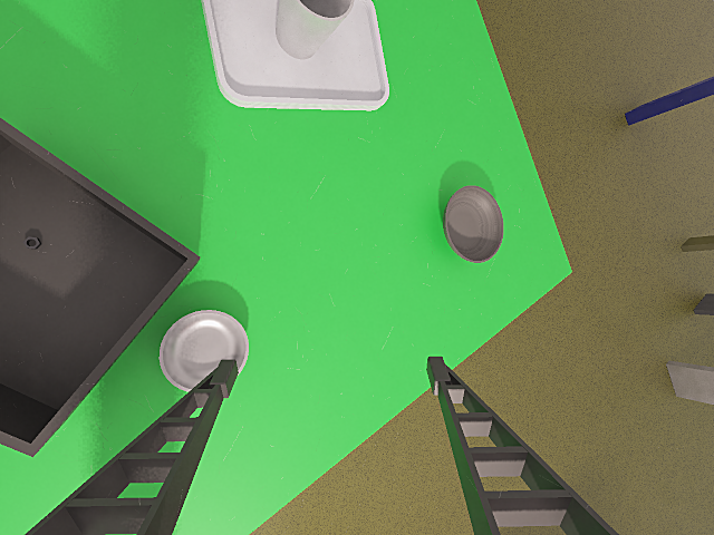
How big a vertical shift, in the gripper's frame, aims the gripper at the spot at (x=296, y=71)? up by 13.6 cm
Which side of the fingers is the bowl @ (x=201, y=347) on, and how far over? left by 14.4 cm
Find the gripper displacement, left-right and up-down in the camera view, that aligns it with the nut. left by 26.4 cm / up by 0.1 cm
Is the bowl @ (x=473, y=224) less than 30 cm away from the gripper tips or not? no
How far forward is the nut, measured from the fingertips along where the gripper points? approx. 15.4 cm
